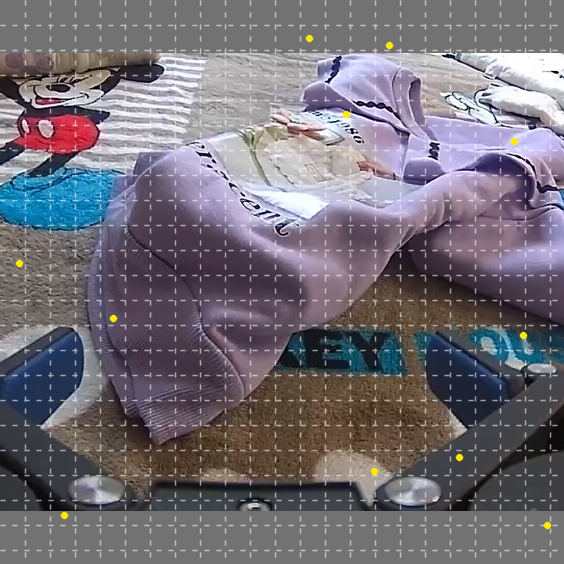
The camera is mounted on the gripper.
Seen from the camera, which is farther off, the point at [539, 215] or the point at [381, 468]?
The point at [539, 215].
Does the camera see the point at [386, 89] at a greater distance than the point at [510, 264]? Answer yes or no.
Yes.
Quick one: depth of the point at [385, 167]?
~0.422 m.
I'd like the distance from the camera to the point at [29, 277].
~0.314 m.
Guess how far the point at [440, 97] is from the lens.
~0.644 m.
